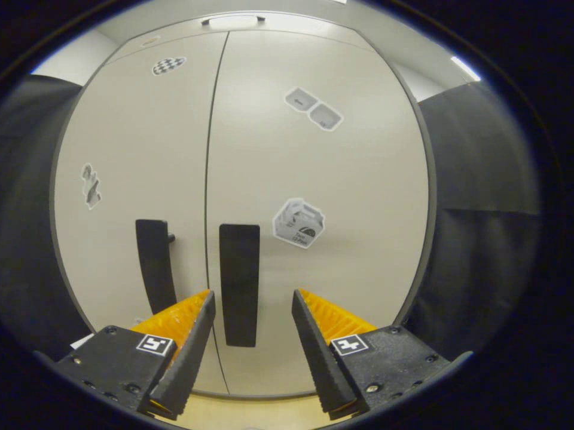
Looking at the spot at pixel (321, 334) and the closed shoe cabinet seen at (323, 180), the camera sits closer to the spot at pixel (321, 334).
Seen from the camera, the spot at pixel (153, 154) lies at a depth of fourteen centimetres.
The scene depth at the spot at pixel (379, 202) is eighteen centimetres.
The Euclidean distance from the closed shoe cabinet seen at (323, 180) to the spot at pixel (168, 272) measures seventeen centimetres.
